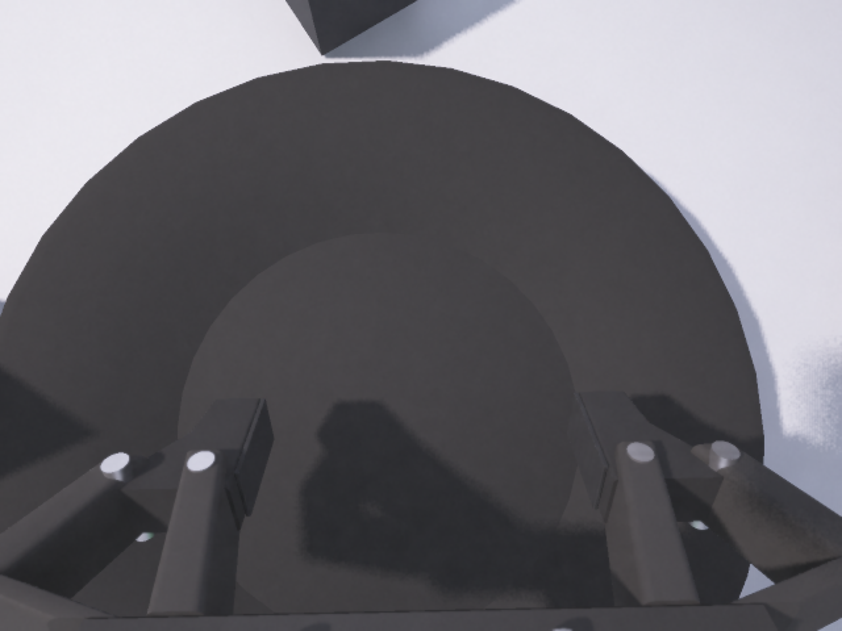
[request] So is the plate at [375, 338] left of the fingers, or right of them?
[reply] Should be left.
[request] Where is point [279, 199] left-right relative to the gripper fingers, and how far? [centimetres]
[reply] Looks like 3.6 centimetres to the left.
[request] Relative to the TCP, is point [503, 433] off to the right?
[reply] yes
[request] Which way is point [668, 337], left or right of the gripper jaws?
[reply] Right, no doubt.
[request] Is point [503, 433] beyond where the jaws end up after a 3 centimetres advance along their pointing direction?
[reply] no
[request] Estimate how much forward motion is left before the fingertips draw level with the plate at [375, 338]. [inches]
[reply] Roughly 1.2 inches ahead of the tips.
